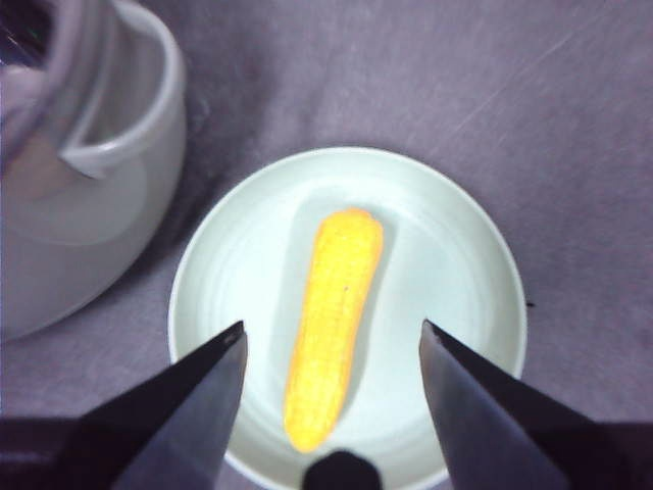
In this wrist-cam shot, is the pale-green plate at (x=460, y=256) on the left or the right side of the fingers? right
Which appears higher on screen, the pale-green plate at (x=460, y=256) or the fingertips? the pale-green plate at (x=460, y=256)
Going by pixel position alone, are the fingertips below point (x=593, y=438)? nope
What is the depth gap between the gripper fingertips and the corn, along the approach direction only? around 9.6 cm
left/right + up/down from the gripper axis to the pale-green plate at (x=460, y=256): right by 7.7 cm, then down by 3.6 cm
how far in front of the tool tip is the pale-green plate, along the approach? around 14.2 cm
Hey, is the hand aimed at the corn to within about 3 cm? nope
